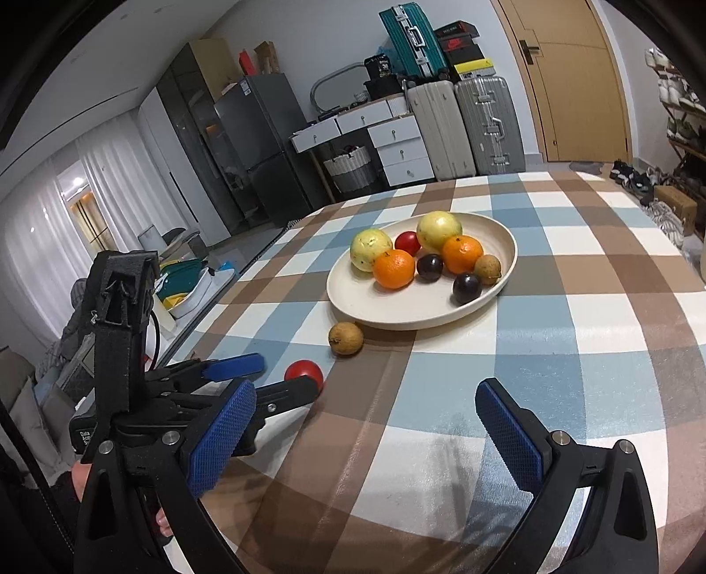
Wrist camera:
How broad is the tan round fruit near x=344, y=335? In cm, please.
2.9
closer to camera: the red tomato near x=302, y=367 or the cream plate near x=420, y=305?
red tomato
